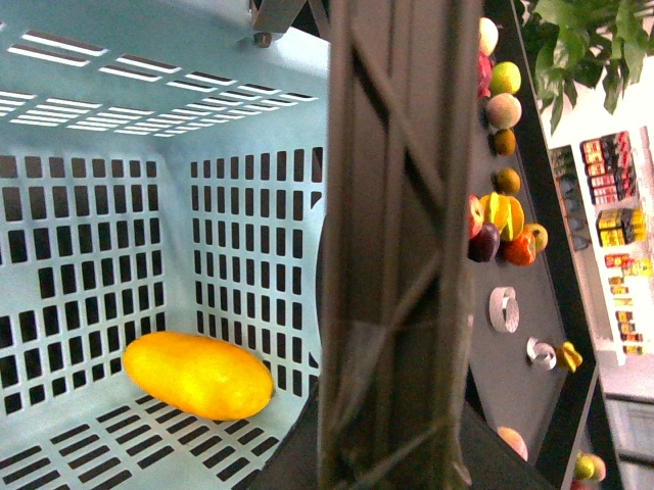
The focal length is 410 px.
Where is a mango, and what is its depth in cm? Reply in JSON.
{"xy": [199, 375], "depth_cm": 30.1}
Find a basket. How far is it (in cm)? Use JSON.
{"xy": [103, 235], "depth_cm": 31.6}
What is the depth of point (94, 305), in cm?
31.6
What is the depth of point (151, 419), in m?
0.311
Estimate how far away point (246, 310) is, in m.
0.334
